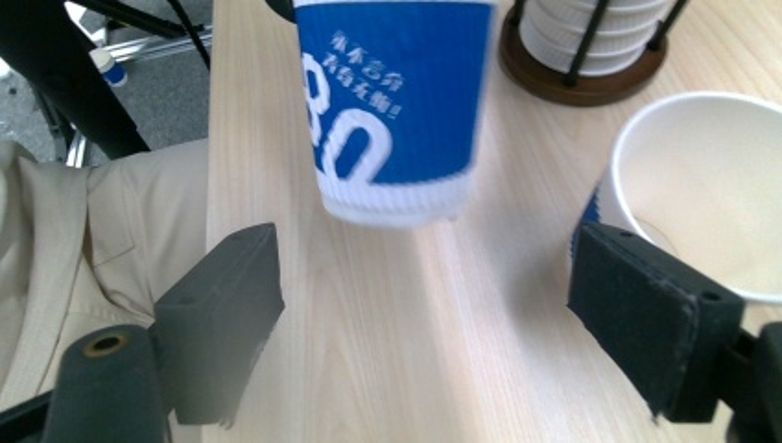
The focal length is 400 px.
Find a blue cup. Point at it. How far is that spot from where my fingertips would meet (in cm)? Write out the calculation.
Where the fingertips would meet: pixel (421, 244), depth ~ 11.2 cm
Blue cup: pixel (397, 102), depth ~ 11.7 cm
Ahead = object depth - fingertip depth = 11.7 - 11.2 = 0.5 cm
Right of the fingertips ~ -0.7 cm
Down from the fingertips ~ -4.1 cm
Straight-line distance = sqrt(ahead**2 + right**2 + down**2) = sqrt(0.5**2 + (-0.7)**2 + (-4.1)**2) = 4.2 cm
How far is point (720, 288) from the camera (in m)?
0.066
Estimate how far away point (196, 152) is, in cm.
38.1
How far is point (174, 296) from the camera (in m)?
0.066
